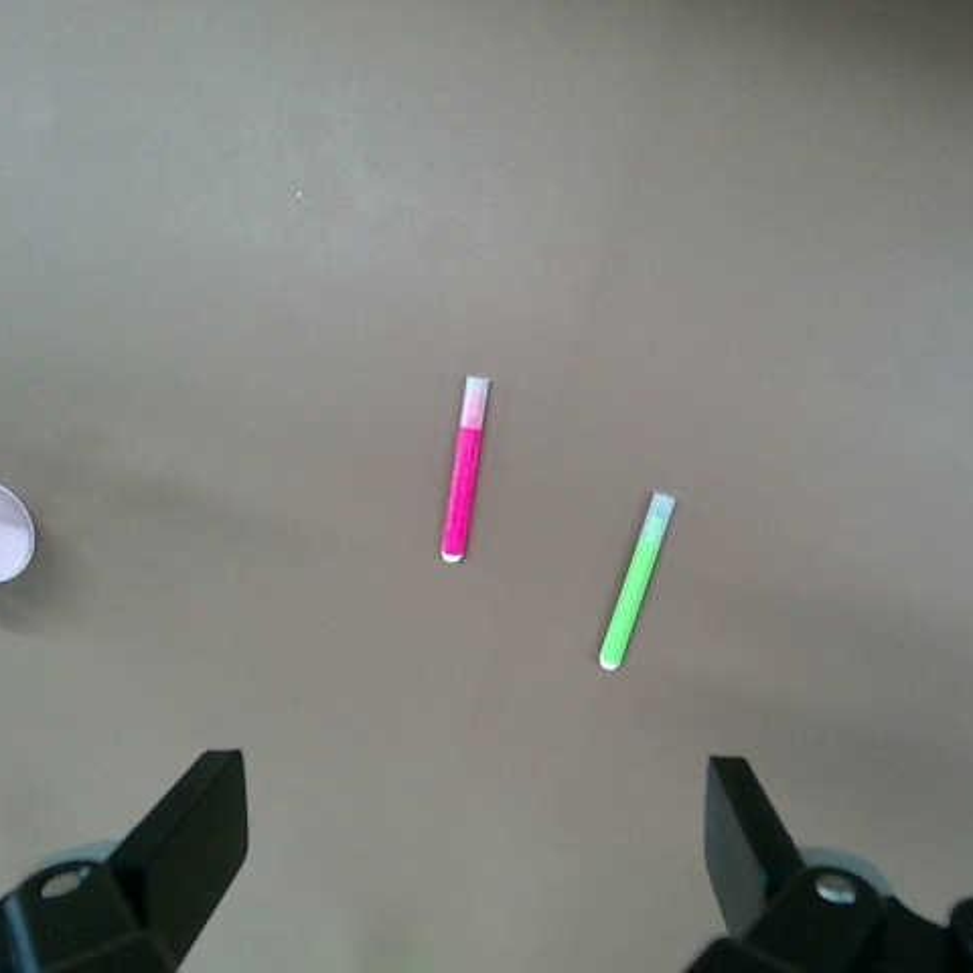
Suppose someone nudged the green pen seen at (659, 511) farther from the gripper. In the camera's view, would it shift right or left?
right
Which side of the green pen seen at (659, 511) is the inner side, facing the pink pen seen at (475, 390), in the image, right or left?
left
